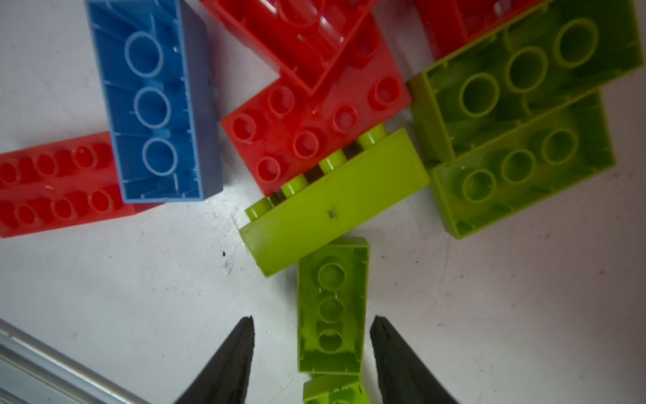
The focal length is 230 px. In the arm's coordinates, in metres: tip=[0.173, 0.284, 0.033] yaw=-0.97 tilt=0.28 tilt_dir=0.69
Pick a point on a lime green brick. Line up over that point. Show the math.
Lime green brick: at (362, 184)
Going straight down, the gripper lands at: (316, 305)
Gap right in the image ~ 0.015 m
Gap up in the image ~ 0.059 m
Image right, in the arm's axes = (cos(yaw), sin(yaw)) = (cos(-0.97), sin(-0.97)) = (0.565, -0.825)
Image up, in the arm's axes = (-sin(yaw), cos(yaw)) = (0.825, 0.565)
Move = gap right * image right + gap up * image up = 0.015 * (0.565, -0.825) + 0.059 * (0.825, 0.565) = (0.057, 0.021) m
Target = tip + move = (0.173, 0.284) + (0.057, 0.021) = (0.230, 0.305) m
Distance to move = sqrt(0.057**2 + 0.021**2) = 0.061 m
Lined up to begin with (within 0.02 m)? 0.061 >= 0.02, so no
